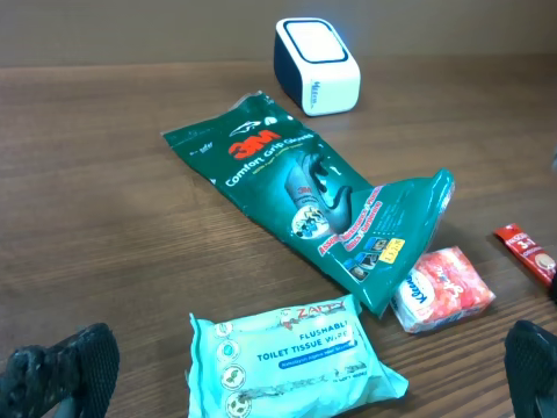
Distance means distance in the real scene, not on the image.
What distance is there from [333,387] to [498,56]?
82.7cm

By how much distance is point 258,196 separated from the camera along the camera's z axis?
0.342 meters

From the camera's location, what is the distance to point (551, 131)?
1.749 ft

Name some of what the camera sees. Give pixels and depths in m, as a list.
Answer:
- teal wipes pack [290,353]: 0.226 m

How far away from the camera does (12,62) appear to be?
0.533 metres

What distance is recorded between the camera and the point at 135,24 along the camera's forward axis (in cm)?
54.5

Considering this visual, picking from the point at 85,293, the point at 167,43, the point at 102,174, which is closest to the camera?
the point at 85,293

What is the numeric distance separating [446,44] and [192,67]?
500mm

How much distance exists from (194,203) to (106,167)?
10.4cm

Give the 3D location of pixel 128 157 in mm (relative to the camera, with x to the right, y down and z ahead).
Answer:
(-155, -54, 407)

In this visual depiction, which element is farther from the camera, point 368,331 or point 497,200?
point 497,200

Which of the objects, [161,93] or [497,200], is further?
[161,93]

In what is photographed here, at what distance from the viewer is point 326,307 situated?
0.243 metres

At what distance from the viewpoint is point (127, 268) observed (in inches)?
11.89

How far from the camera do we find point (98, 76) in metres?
0.535

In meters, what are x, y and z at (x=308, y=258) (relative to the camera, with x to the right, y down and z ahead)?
(0.024, 0.039, 0.296)

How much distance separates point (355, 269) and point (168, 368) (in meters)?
0.141

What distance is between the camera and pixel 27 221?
0.332m
